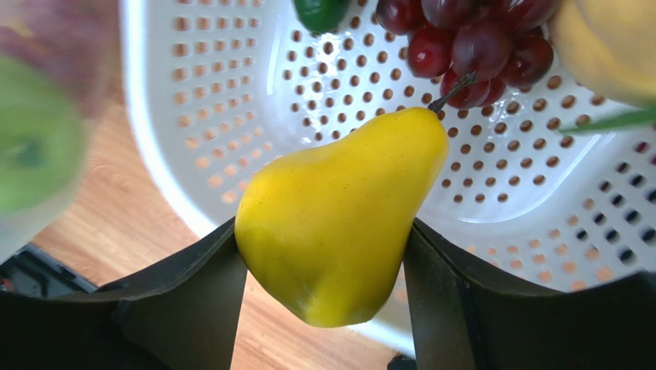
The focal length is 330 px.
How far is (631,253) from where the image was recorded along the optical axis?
13.4cm

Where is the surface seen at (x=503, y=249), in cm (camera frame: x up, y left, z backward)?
(-3.8, -10.3, -18.9)

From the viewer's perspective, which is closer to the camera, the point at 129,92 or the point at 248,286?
the point at 129,92

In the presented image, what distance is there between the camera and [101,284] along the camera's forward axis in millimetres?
402

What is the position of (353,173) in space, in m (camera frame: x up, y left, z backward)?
(0.003, -0.010, -0.112)

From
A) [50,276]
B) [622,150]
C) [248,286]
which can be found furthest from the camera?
[50,276]

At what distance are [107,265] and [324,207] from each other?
0.383 meters

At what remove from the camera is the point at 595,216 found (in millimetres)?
157

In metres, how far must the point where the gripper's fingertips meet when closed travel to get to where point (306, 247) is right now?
0.046

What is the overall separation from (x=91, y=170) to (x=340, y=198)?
0.319m

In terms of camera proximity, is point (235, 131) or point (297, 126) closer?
point (235, 131)

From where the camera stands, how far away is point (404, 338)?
150mm

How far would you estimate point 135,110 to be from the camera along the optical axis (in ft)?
0.502

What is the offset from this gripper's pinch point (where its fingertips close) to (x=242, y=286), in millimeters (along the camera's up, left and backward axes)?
(-23, 32, 19)

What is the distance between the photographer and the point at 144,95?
0.150m

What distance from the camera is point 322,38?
19.3cm

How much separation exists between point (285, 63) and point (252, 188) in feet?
0.389

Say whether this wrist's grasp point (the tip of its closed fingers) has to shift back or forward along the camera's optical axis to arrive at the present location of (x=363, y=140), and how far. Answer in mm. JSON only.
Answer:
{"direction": "back", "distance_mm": 26}

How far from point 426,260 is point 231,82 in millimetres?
146

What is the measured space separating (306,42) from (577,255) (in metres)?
0.181

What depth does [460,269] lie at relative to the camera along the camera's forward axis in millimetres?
85

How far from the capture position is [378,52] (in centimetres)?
18.6

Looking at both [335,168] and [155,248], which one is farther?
[155,248]

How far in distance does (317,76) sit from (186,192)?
0.336 feet

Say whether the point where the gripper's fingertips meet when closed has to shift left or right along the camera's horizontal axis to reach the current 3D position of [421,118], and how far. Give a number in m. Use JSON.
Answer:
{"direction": "right", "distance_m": 0.039}

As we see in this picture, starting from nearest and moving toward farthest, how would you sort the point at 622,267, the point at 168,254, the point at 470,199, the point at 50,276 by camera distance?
the point at 622,267 < the point at 470,199 < the point at 168,254 < the point at 50,276

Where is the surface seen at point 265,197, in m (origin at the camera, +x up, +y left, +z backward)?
(-0.005, 0.020, -0.110)
